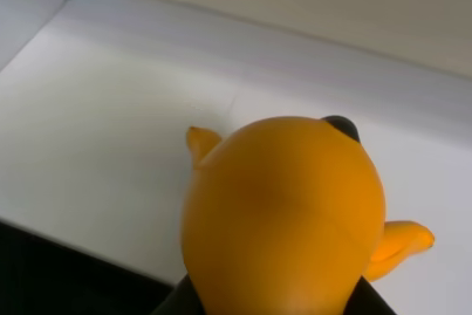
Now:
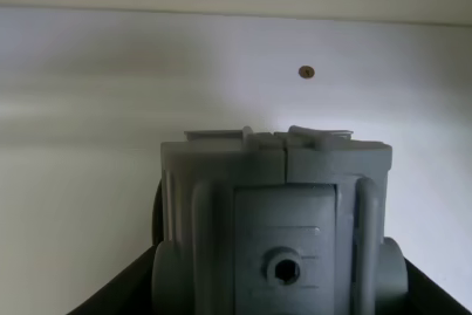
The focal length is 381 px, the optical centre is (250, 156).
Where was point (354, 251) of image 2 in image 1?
moved
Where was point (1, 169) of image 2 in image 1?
[428, 184]
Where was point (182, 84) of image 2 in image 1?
out of view
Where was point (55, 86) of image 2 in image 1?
[452, 132]
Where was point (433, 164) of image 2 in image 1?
out of view
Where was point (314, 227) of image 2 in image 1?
out of view
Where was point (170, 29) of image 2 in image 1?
out of view
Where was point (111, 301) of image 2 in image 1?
on the gripper
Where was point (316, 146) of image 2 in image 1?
moved
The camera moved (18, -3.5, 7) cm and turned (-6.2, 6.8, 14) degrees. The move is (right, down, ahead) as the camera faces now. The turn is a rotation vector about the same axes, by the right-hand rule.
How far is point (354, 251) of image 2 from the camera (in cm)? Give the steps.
Match in image 1: it moved, so can't triangulate
Depth ≈ 7.2 cm
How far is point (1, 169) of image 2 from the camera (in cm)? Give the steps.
Match in image 1: (428, 184)
Lens distortion: small
Corrected for the turn = (428, 184) rotated by (6.2, -6.8, -14) degrees = (373, 106)
Shift in x = 373 - 1 = 372 px
Pixels from centre = 373 - 250 = 123 px
Depth = (focal length × move right - pixels from centre × move ahead) / shift = (381 × 18 - 123 × 7) / 372 = (6858 - 861) / 372 = 5997 / 372 = 16.1 cm
